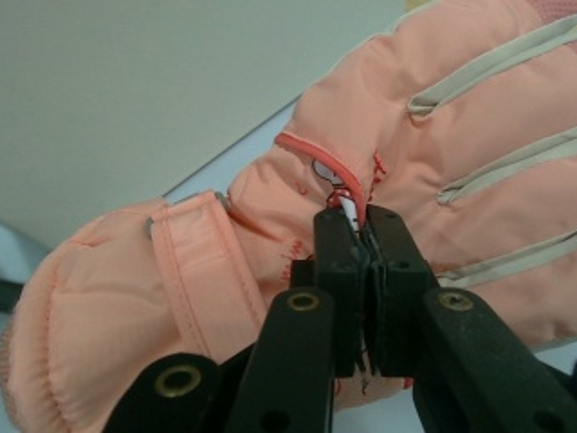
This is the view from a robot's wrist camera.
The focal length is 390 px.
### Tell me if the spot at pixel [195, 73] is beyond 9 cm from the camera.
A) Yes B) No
A

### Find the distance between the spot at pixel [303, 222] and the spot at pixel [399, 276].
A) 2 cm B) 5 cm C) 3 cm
B

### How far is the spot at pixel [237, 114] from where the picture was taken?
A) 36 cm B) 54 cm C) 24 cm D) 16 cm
C

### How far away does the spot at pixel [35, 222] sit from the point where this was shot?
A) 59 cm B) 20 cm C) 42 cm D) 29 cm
B

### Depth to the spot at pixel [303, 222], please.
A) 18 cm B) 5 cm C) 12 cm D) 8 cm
C

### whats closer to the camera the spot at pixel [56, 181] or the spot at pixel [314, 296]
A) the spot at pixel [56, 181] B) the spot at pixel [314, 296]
B

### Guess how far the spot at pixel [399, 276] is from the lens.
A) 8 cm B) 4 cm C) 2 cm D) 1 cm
A

